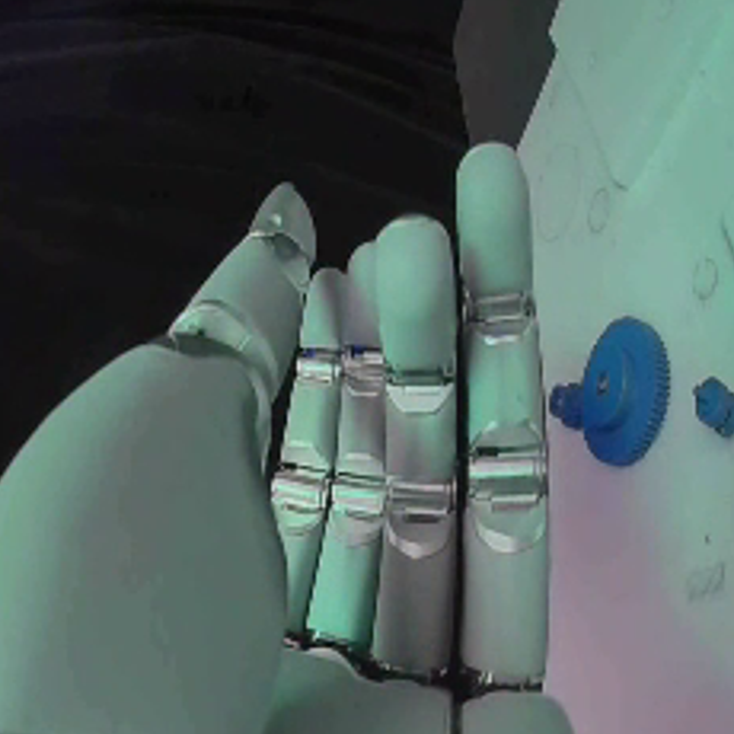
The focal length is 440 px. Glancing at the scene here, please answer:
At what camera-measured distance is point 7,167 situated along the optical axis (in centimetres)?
77.9

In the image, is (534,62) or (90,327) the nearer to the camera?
(534,62)

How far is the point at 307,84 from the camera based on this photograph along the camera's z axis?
1.07 metres

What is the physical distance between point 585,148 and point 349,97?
93.4 centimetres

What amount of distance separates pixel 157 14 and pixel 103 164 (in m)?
0.61

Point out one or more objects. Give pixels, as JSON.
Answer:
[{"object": "gear", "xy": [623, 381]}]

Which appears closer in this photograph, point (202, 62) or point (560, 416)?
point (560, 416)

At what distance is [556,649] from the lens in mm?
230

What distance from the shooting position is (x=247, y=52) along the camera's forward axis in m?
1.09

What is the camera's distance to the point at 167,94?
0.96 metres

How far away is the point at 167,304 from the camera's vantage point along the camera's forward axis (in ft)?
2.38

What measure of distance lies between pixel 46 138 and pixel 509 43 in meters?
1.05

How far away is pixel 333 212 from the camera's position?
2.956 ft

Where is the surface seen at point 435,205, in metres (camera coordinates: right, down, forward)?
(0.163, -0.287, 0.980)

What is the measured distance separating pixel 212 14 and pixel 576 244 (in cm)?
133.2

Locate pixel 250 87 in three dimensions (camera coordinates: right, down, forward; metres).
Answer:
(-0.268, -0.587, 1.023)

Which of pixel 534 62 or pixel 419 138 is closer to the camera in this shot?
pixel 534 62

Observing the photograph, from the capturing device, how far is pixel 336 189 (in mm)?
929
